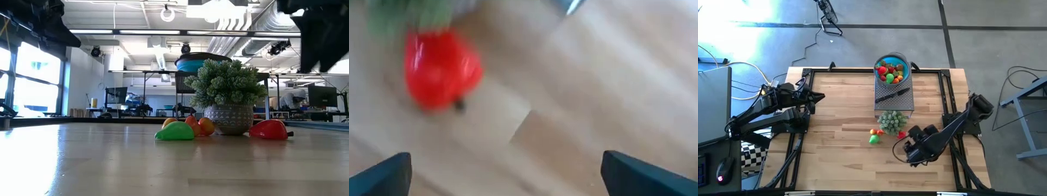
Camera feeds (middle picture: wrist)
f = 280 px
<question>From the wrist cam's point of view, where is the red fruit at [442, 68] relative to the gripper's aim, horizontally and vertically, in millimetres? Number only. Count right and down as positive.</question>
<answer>(-40, -17)</answer>
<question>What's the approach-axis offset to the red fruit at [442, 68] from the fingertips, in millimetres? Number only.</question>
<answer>93</answer>
